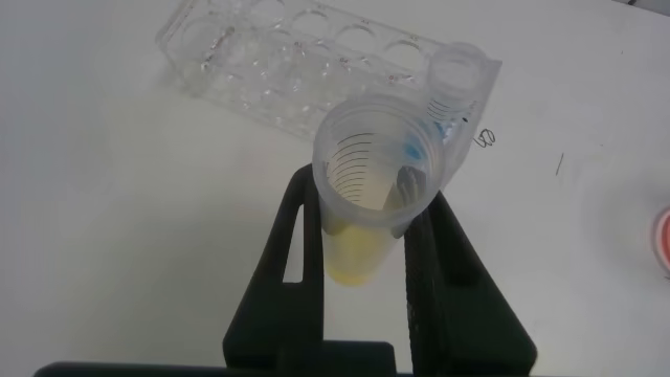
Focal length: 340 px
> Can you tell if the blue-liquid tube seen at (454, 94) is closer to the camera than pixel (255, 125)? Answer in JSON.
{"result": true}
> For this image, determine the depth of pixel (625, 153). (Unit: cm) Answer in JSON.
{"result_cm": 27.9}
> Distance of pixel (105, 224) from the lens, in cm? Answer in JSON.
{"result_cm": 28.1}
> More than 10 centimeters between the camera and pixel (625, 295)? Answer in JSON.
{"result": true}
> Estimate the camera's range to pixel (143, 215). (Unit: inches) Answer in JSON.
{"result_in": 11.1}
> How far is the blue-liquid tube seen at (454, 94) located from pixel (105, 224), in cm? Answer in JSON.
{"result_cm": 28.5}
